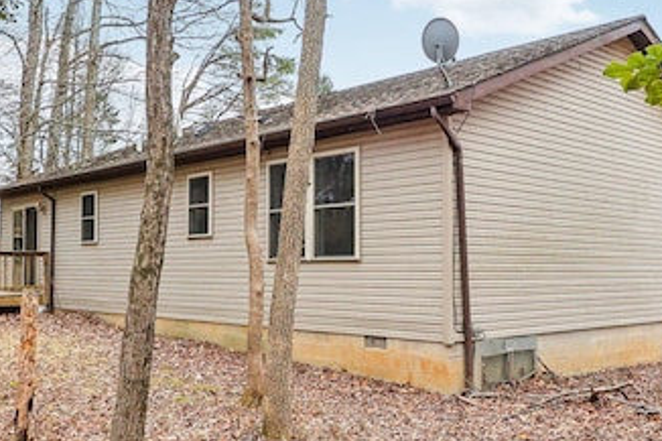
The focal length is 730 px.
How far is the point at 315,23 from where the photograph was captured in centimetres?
619

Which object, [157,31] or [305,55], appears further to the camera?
[305,55]

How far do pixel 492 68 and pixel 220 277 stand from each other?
4.99 m

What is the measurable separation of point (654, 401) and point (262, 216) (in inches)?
211

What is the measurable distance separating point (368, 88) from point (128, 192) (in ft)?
15.6

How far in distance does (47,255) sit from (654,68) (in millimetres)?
15444

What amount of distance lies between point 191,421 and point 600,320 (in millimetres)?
5706

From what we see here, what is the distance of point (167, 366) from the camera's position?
9.29m

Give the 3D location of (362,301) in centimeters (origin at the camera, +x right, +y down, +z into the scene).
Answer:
(39, 97, 878)

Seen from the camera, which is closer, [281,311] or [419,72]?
[281,311]

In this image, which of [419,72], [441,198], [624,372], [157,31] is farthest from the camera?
[419,72]

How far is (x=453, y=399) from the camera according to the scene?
24.9 ft

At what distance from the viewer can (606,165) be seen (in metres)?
9.82

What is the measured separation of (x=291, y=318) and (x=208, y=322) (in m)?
5.40

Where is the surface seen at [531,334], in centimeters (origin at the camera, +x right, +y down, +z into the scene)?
(240, 136, 861)

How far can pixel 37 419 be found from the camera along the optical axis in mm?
6330

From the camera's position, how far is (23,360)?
551 centimetres

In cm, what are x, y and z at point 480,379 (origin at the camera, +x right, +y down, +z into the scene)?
(164, 173, 792)

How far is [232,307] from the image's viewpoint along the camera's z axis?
421 inches

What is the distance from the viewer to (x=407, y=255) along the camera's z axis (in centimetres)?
824

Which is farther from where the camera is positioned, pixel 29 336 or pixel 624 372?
pixel 624 372

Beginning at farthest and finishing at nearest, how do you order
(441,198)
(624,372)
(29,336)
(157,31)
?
(624,372)
(441,198)
(29,336)
(157,31)

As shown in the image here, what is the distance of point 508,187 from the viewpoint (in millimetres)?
8492
